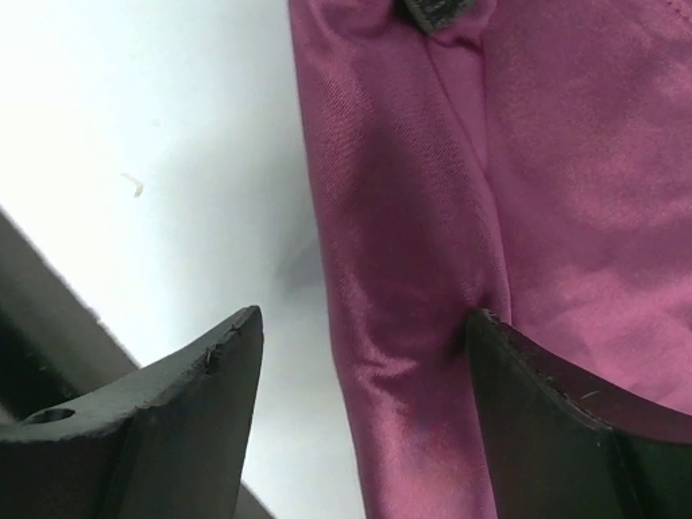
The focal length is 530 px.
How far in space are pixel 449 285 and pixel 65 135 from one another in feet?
0.382

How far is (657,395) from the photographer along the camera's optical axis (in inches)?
7.24

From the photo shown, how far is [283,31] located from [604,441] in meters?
0.129

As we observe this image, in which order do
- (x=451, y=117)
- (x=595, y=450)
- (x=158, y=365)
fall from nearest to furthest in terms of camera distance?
(x=595, y=450), (x=158, y=365), (x=451, y=117)

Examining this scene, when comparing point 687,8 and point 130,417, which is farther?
point 687,8

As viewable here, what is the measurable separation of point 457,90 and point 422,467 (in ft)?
0.365

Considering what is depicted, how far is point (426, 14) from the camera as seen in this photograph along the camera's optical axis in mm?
123

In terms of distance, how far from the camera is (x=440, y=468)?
0.160 m

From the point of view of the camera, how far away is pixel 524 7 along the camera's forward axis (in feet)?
0.480

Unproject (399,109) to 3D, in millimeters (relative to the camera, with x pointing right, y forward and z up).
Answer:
(14, 136, 39)

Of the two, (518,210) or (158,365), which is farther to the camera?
(518,210)

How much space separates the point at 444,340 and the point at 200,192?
3.30 inches

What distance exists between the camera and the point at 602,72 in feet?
0.500

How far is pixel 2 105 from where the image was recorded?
148 mm

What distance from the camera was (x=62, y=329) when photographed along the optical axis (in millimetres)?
169

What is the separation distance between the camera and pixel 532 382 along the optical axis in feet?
0.299

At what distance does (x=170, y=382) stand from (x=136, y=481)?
2.3 centimetres

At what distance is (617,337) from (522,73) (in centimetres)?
9.4

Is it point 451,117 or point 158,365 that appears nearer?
point 158,365

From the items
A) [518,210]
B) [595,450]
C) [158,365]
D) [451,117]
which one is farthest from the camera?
[518,210]

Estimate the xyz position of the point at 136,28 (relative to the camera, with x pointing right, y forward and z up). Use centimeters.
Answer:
(-5.7, 14.4, 6.3)

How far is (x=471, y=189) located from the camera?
0.145 m

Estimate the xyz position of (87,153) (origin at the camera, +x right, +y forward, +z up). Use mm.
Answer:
(-74, 153, 31)
